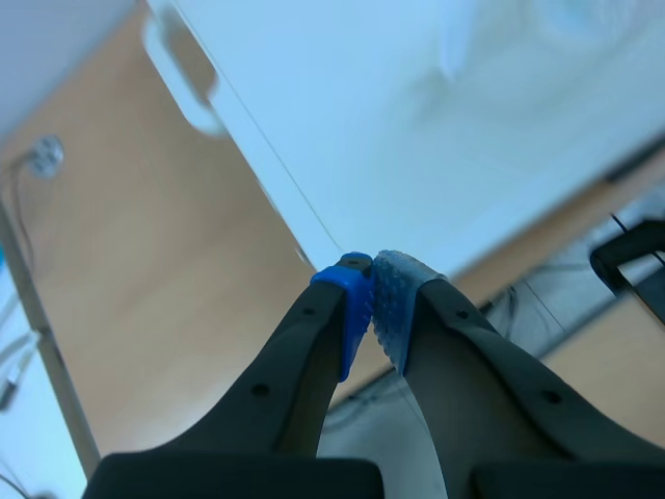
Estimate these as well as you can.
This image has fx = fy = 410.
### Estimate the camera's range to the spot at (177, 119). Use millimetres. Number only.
616

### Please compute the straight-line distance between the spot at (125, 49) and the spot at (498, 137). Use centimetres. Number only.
67.0

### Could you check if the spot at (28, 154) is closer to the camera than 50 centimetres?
nope

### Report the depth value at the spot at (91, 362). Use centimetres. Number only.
60.1

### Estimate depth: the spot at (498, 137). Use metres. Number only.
0.248

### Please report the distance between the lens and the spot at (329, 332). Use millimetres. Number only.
91

